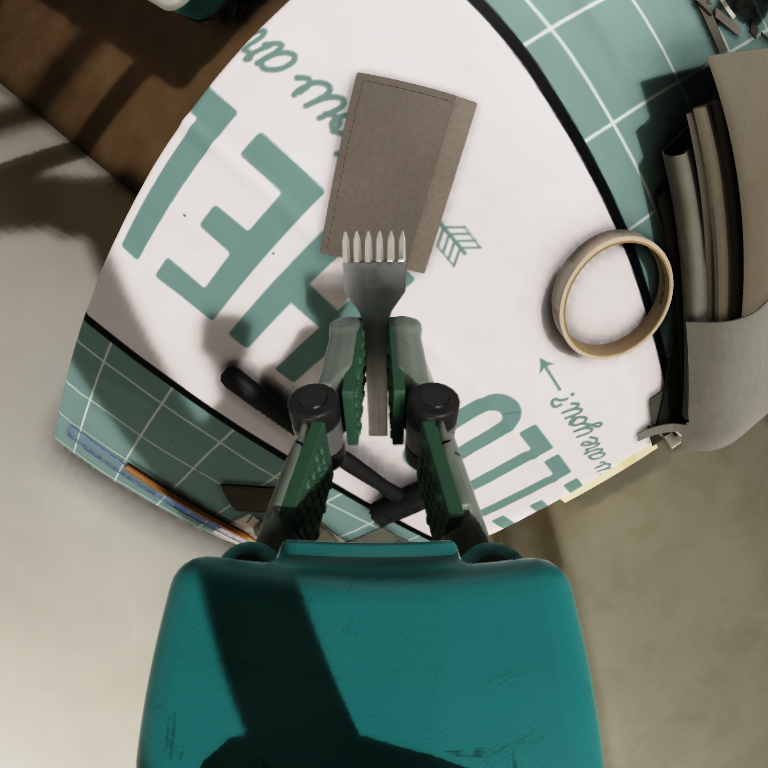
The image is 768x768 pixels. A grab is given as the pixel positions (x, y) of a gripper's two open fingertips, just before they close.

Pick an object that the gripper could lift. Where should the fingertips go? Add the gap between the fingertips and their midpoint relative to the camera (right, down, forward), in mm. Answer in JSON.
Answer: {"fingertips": [[562, 348], [621, 218]], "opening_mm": 90, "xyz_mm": [121, -56, 187]}

